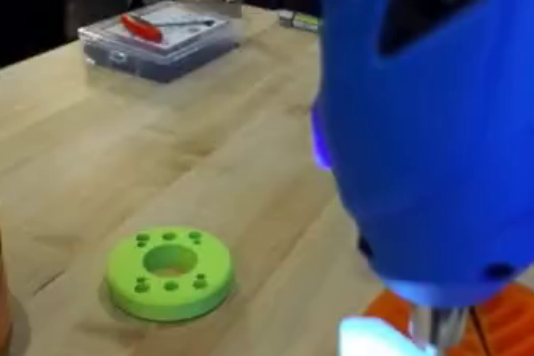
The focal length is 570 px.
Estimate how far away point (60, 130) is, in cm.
58.7
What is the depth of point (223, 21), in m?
0.803
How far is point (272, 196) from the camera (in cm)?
52.7
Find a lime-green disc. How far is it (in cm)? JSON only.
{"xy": [168, 263], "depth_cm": 42.6}
